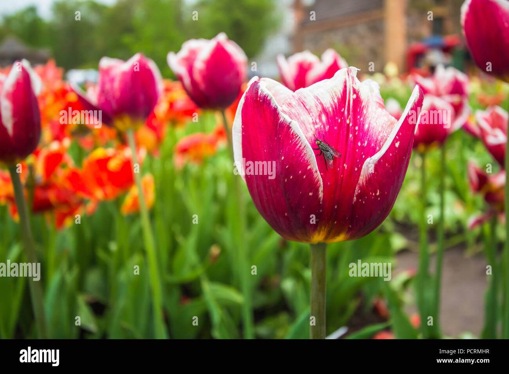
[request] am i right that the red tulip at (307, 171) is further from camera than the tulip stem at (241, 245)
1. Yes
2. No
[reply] 2.
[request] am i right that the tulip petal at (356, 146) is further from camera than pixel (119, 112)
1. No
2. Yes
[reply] 1.
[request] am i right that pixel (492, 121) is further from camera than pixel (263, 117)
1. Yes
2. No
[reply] 1.
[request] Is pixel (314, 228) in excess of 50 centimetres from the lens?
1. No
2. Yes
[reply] 1.
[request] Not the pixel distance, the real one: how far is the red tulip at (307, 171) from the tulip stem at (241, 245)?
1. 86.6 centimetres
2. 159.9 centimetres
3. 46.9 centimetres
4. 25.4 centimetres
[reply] 4.
